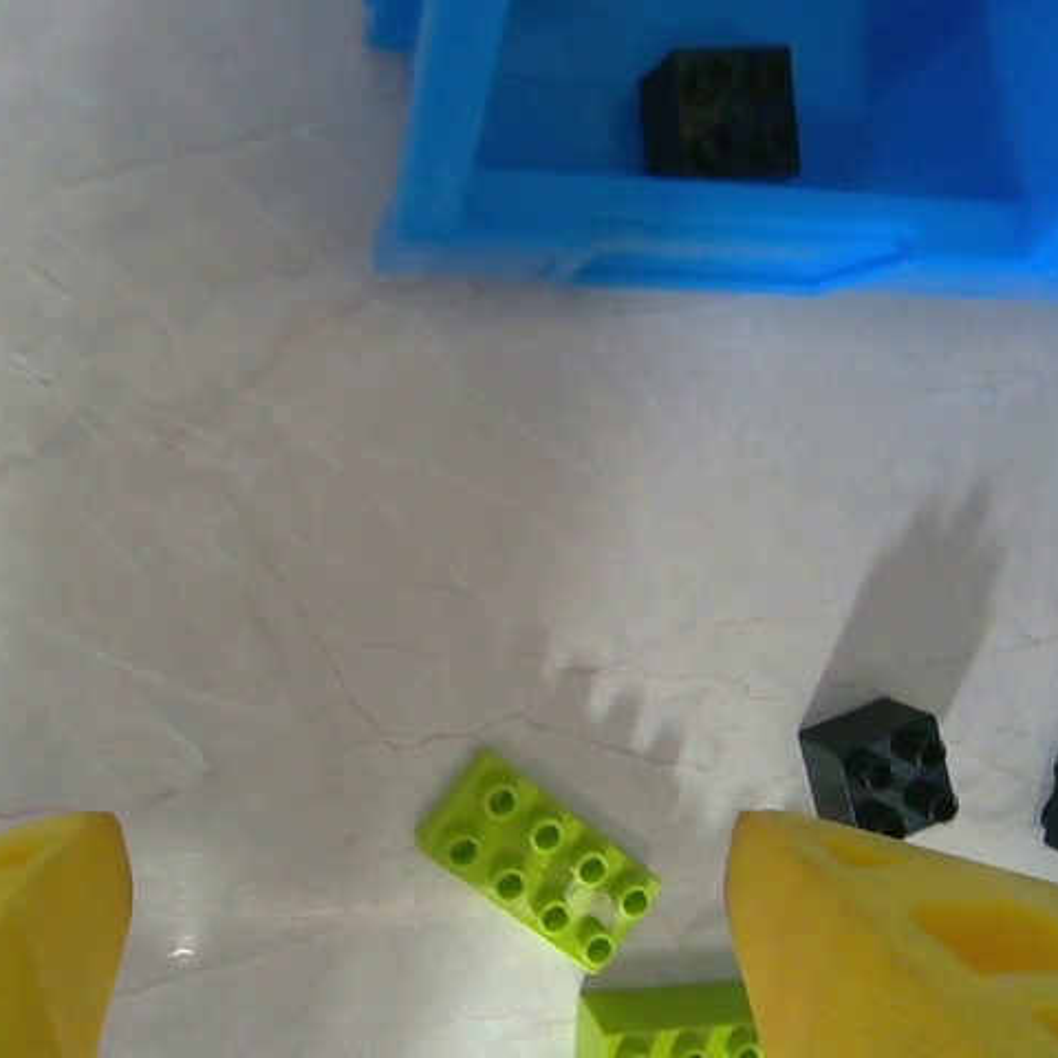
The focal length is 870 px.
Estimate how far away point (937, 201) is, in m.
0.18
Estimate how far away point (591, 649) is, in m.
0.24
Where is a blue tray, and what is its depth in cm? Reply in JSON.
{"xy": [968, 126], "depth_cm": 20.1}
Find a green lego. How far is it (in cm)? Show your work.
Location: (499, 832)
Endpoints: (503, 907), (572, 816)
Apparent size = √((572 − 503)² + (907 − 816)²) = 114 px
Actual size ≈ 3.0 cm
Distance = focal length × actual size ÷ apparent size = 870 × 3.0 ÷ 114 = 22.9 cm
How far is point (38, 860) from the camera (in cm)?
7.7
